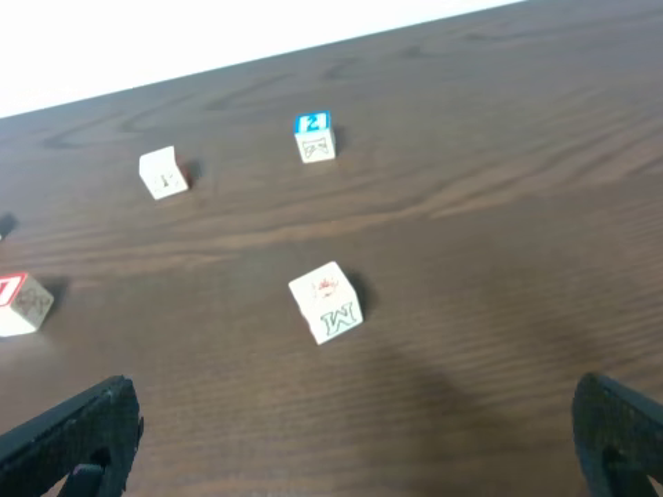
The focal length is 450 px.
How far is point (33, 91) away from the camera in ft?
1.95

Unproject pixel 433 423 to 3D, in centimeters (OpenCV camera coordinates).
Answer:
(5.0, 8.6, 21.9)

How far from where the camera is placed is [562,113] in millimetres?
370

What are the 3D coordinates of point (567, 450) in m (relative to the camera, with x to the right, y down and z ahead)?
(0.107, 0.092, 0.198)

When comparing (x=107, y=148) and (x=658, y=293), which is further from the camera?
(x=107, y=148)

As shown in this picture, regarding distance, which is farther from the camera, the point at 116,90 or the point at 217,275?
the point at 116,90

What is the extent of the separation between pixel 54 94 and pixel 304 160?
0.42 m

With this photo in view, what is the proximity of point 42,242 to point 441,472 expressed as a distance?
1.191 feet

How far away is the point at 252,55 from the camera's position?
0.58m

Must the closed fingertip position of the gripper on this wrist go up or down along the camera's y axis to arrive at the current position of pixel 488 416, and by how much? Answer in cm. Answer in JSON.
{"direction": "down", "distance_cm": 4.8}

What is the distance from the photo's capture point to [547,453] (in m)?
0.20

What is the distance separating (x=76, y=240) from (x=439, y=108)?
337mm

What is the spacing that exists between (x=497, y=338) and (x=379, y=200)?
5.53 inches

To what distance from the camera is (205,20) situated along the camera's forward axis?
0.55 m

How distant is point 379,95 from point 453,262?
232 mm

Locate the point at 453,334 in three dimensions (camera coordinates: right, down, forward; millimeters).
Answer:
(69, 49, 251)

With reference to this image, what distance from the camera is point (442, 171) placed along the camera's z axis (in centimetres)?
34.8

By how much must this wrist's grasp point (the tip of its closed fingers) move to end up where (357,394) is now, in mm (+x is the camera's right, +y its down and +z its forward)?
(10, 43, 143)

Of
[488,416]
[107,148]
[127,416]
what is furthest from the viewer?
[107,148]

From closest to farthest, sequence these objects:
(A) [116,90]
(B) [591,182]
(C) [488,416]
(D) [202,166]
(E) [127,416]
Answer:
(E) [127,416], (C) [488,416], (B) [591,182], (D) [202,166], (A) [116,90]

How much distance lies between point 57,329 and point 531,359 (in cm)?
30.5

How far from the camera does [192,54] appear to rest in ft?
1.89

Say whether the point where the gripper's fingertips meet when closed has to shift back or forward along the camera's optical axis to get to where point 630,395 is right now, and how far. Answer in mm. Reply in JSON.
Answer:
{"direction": "back", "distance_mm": 18}

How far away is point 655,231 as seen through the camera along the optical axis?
0.27 metres

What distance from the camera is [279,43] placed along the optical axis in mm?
571

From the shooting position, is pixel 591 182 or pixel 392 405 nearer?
pixel 392 405

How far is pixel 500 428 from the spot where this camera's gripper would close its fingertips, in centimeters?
14.9
